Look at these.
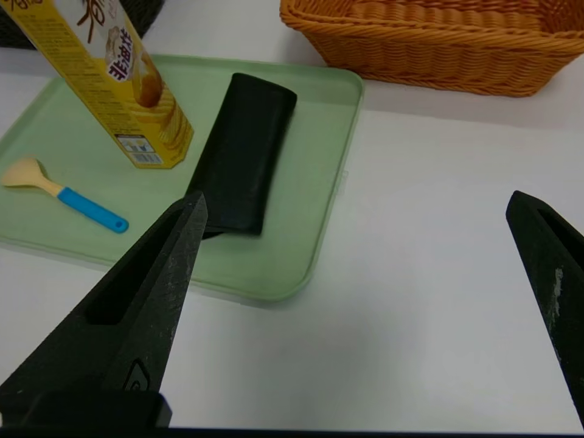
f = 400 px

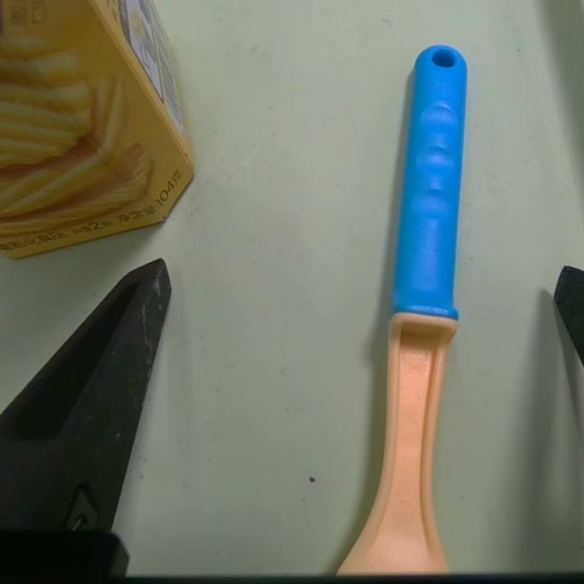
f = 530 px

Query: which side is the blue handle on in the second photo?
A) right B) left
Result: A
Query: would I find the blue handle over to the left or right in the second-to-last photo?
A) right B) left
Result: B
